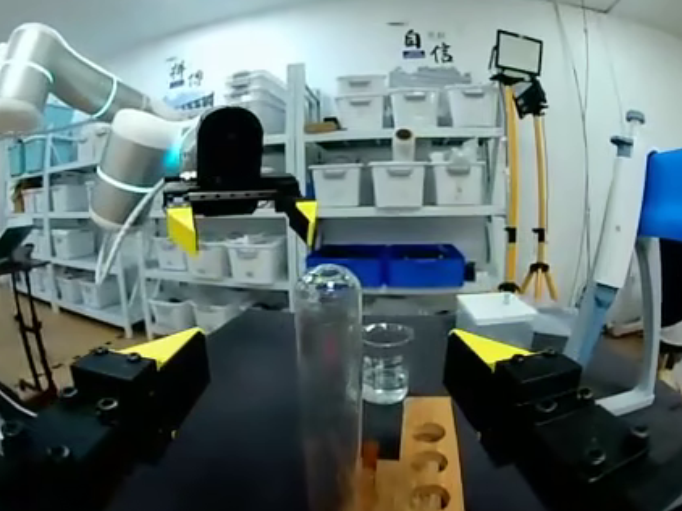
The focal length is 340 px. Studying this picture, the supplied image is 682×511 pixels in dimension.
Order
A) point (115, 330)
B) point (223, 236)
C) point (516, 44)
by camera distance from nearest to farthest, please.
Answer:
1. point (516, 44)
2. point (223, 236)
3. point (115, 330)

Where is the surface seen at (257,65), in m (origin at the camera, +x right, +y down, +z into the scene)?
(-0.650, -1.473, 2.314)

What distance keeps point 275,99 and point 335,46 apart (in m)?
0.72

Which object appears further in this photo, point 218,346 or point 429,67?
point 429,67

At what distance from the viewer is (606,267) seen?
0.20 m

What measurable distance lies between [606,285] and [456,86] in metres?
1.72

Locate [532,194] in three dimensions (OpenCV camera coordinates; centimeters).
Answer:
(131.1, -37.6, 204.0)

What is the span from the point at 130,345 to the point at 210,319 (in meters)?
0.73

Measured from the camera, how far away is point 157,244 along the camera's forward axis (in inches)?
84.53

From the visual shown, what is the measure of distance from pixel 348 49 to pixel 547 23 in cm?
165.4

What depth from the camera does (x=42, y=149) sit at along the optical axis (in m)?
2.27

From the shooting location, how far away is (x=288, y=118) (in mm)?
1807

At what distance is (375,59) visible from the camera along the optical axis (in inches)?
85.00

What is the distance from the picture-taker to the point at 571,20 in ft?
5.88

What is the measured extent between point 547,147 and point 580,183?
1.241 feet

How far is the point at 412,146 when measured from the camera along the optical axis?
62.02 inches

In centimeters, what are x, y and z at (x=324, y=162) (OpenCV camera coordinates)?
(-11.2, -61.9, 221.9)

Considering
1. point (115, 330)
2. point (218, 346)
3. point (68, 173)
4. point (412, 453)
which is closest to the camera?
point (412, 453)

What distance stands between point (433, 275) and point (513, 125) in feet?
2.89

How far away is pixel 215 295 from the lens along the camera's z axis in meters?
2.29

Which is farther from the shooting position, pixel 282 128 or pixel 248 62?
pixel 248 62

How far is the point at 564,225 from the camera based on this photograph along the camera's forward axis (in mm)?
2060

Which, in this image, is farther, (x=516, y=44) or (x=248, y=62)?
(x=248, y=62)
